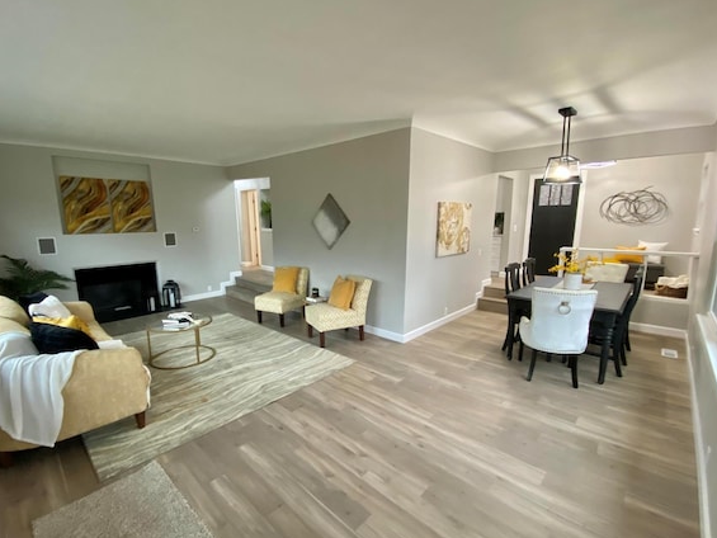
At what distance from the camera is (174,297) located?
19.2ft

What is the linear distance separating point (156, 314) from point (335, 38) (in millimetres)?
5352

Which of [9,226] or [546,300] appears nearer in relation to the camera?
[546,300]

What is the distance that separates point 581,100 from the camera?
317 cm

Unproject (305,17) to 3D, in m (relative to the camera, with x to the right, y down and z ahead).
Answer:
(-0.28, -1.31, 1.78)

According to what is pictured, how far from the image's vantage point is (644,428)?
101 inches

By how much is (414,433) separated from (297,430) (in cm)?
89

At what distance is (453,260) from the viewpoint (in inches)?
199

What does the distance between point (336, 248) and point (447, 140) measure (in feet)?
6.79

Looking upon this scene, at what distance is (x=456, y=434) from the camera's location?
8.12 feet

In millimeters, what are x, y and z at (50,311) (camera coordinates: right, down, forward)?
(-2935, 408, 3012)

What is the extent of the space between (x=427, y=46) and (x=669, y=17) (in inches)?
48.7

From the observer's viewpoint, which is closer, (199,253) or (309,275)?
(309,275)

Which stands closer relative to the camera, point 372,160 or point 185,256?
point 372,160

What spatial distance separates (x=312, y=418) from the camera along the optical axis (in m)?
2.65

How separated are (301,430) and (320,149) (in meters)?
3.80

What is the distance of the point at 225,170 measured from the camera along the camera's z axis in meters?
6.59

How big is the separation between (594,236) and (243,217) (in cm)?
822

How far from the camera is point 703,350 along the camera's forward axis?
2594 millimetres

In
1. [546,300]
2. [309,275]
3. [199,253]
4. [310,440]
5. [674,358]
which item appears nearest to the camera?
[310,440]

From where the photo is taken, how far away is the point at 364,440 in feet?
7.82

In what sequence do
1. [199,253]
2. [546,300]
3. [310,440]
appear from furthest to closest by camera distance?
1. [199,253]
2. [546,300]
3. [310,440]

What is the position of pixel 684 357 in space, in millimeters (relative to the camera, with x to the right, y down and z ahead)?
(3657, 1003, 3880)
